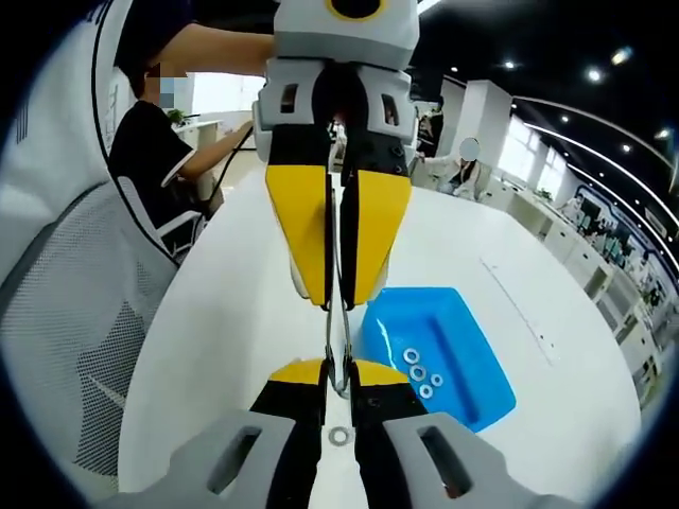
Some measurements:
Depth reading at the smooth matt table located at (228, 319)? It's 22 centimeters away.
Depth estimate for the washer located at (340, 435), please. Somewhere near 15 centimeters.
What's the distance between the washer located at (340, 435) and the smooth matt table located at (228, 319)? Around 17 centimeters, point to point.
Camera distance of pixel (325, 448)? 14 centimeters, roughly.
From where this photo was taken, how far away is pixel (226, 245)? It's 33 centimeters away.
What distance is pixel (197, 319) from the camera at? Maybe 21 centimeters.
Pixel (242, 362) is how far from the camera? Estimated at 19 centimeters.
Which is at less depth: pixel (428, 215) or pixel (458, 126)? Pixel (428, 215), by the look of it.
